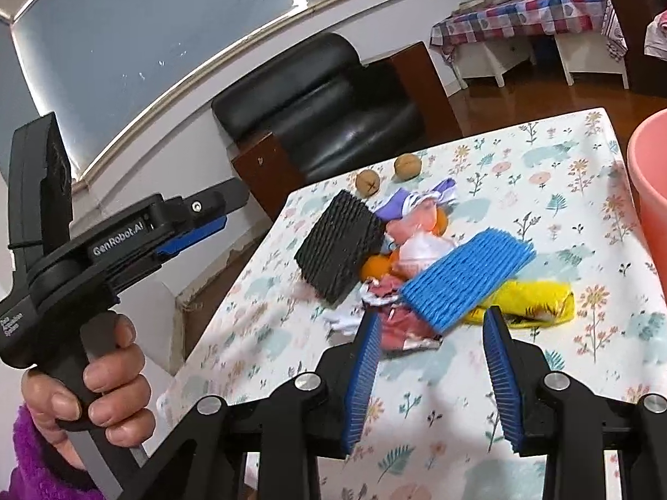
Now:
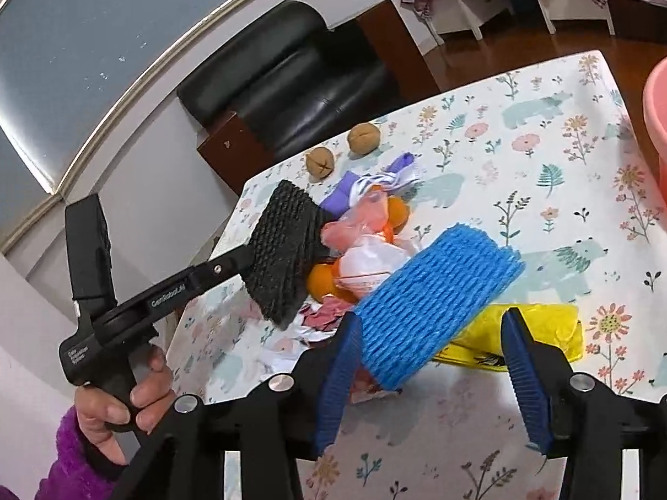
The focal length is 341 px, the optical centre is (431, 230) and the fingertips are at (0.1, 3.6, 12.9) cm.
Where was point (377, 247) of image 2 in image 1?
[429, 240]
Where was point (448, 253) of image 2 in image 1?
[480, 247]
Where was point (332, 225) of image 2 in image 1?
[394, 222]
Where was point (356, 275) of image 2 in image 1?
[412, 259]
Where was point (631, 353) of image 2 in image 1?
[609, 315]
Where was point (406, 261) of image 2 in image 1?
[449, 251]
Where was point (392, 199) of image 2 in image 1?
[439, 210]
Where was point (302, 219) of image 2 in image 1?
[359, 222]
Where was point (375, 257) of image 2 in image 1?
[427, 247]
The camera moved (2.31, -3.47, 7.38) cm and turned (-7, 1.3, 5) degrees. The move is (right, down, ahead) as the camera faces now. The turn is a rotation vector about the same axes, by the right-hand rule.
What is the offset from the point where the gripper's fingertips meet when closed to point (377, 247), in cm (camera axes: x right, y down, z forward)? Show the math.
In image 1: (429, 240)
Lens distortion: small
Without the rotation = (429, 240) rotated by (7, -1.3, -5) degrees = (420, 199)
Shift in y = 199 - 247 = -48 px
Pixels from centre = 199 - 230 = -31 px
Depth = (focal length * move down - pixels from centre * move ahead) / shift = (341 * (-3.47) - (-31) * 7.38) / (-48) = (-1183.27 - (-228.78)) / (-48) = -954.49 / (-48) = 19.9 cm
Right of the camera = (x - centre x) * depth / focal length = (377 - 431) * 19.9 / 341 = -3.2 cm
Down from the camera = (y - centre y) * depth / focal length = (247 - 230) * 19.9 / 341 = 1.0 cm
From the fingertips = (right, down, depth) - fingertips = (-3.2, 1.0, 19.9) - (0.1, 3.6, 12.9) = (-3.3, -2.6, 7.0) cm
Between the fingers? no
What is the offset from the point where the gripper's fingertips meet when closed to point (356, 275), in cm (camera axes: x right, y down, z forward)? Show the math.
In image 1: (412, 259)
Lens distortion: small
Without the rotation = (412, 259) rotated by (7, -1.3, -5) degrees = (405, 219)
Shift in y = 219 - 275 = -56 px
Pixels from centre = 219 - 230 = -11 px
Depth = (focal length * move down - pixels from centre * move ahead) / shift = (341 * (-3.47) - (-11) * 7.38) / (-56) = (-1183.27 - (-81.18)) / (-56) = -1102.09 / (-56) = 19.7 cm
Right of the camera = (x - centre x) * depth / focal length = (356 - 431) * 19.7 / 341 = -4.3 cm
Down from the camera = (y - centre y) * depth / focal length = (275 - 230) * 19.7 / 341 = 2.6 cm
From the fingertips = (right, down, depth) - fingertips = (-4.3, 2.6, 19.7) - (0.1, 3.6, 12.9) = (-4.4, -1.0, 6.8) cm
Between the fingers? no
